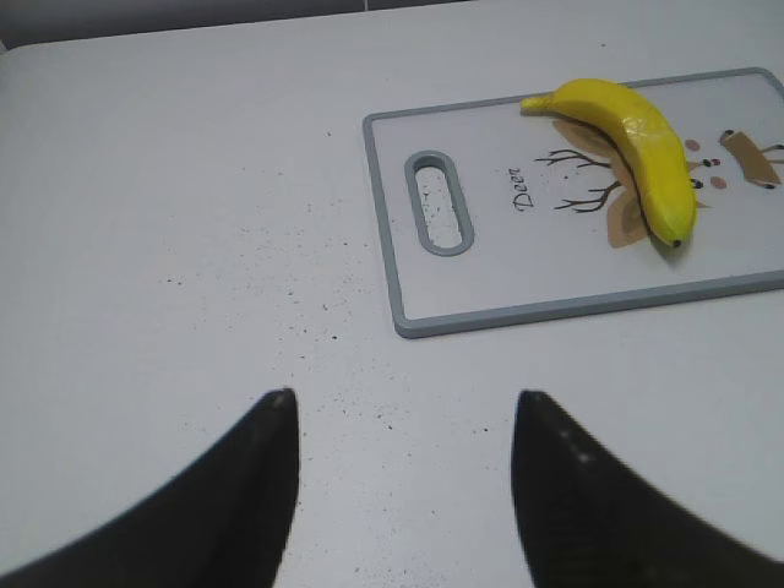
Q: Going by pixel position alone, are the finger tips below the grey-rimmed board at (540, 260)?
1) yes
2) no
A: 1
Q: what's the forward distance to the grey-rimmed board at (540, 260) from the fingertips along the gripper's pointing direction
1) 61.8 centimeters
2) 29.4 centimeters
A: 2
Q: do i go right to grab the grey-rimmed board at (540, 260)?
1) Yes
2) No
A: 1
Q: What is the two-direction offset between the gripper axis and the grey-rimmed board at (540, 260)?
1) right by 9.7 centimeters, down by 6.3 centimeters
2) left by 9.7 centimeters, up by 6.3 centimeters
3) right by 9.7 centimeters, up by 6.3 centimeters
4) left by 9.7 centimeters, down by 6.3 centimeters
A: 1
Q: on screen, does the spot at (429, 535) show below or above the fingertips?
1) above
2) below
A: 2
